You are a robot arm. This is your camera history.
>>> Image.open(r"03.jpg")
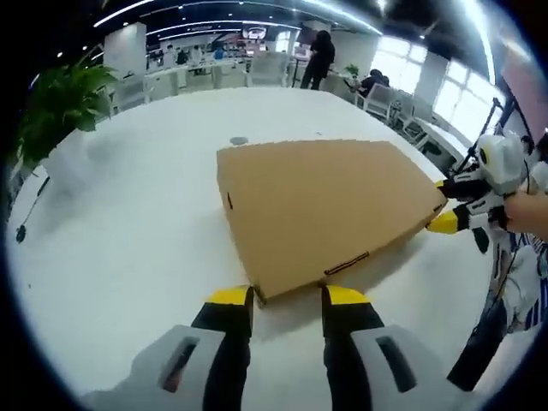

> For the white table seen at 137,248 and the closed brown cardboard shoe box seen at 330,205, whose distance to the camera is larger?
white table
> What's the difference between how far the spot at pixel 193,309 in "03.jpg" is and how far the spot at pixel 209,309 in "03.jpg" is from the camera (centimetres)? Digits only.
7.2
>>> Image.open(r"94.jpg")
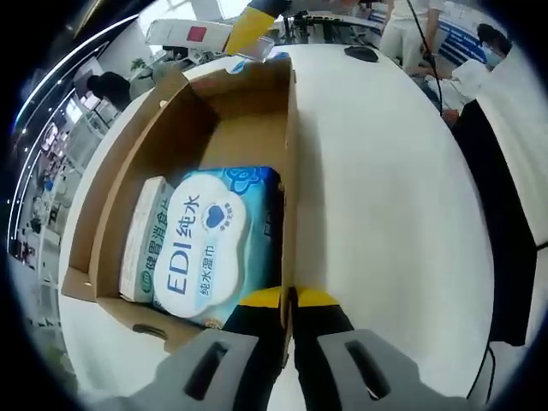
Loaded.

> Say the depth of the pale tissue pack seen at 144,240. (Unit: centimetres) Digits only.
11.6
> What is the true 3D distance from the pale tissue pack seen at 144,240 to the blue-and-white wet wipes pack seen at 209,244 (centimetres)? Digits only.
6.9
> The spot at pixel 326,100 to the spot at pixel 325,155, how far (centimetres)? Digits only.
12.7
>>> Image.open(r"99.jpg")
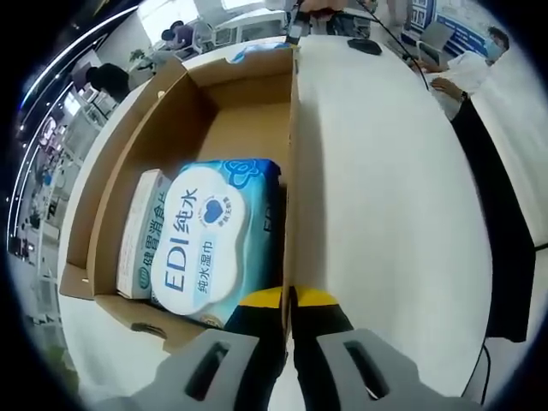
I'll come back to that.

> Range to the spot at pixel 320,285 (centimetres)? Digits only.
14.5
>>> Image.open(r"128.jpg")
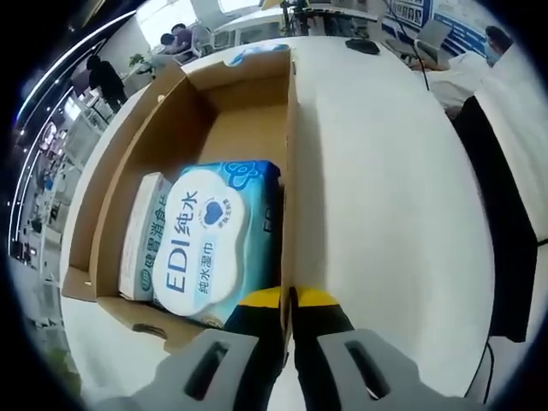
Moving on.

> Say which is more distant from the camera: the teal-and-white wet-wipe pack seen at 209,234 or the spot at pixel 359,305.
spot at pixel 359,305
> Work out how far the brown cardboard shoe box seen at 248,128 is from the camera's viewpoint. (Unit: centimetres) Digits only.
22.5
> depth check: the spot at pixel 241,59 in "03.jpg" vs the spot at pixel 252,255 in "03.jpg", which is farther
spot at pixel 241,59 in "03.jpg"
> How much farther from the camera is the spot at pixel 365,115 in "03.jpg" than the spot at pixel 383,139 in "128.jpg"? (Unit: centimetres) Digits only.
51.3
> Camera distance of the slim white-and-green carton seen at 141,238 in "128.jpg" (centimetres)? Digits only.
11.4
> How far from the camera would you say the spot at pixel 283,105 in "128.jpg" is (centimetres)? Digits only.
23.6
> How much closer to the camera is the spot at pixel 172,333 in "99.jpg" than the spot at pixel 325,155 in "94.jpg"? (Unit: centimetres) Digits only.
13.0
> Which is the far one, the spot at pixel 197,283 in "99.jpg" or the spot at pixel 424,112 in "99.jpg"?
spot at pixel 424,112 in "99.jpg"
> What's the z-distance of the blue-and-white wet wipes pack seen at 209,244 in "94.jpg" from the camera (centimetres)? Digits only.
11.1
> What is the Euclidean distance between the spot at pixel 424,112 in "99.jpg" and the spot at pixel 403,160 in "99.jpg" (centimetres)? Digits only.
14.6
